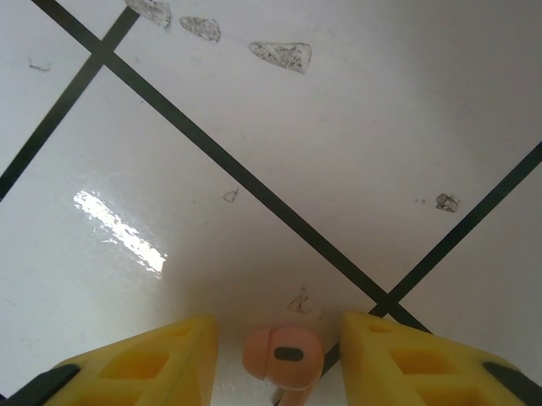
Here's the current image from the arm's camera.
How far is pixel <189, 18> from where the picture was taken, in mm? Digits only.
82

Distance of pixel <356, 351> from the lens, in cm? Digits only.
7.6

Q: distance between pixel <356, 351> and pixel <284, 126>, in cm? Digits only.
5.7

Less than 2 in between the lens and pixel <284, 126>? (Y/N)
N

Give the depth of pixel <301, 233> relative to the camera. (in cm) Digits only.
9.0

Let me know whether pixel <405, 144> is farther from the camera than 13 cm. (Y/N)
N

